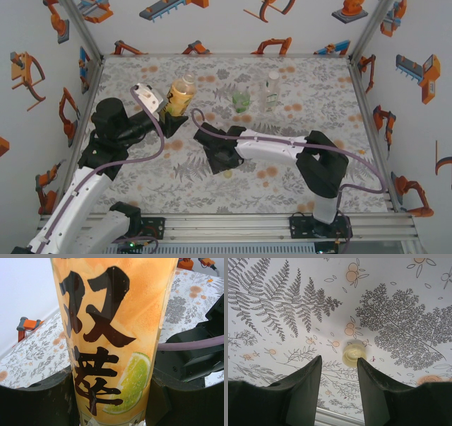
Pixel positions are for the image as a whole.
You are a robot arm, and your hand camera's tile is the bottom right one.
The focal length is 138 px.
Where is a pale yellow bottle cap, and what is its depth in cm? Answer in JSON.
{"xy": [353, 355], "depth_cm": 17.6}
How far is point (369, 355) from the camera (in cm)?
17.9
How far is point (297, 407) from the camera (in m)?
0.066
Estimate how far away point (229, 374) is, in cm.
21.8
